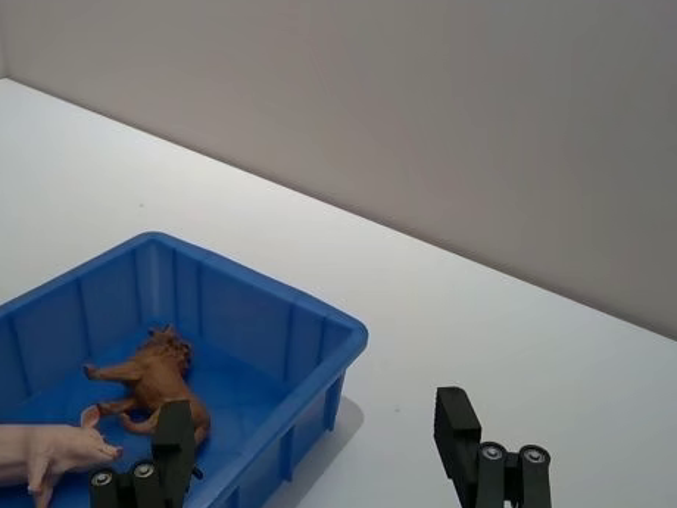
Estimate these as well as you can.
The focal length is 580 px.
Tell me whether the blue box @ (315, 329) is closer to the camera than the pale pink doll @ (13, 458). no
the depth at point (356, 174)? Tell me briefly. Approximately 60.5 cm.
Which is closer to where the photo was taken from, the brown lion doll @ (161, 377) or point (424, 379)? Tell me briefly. Should be the brown lion doll @ (161, 377).
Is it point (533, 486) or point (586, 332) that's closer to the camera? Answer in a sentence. The closer one is point (533, 486).
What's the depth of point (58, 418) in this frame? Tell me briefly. Close to 33.2 cm.
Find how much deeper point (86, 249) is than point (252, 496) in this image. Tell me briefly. Just about 20.7 cm.
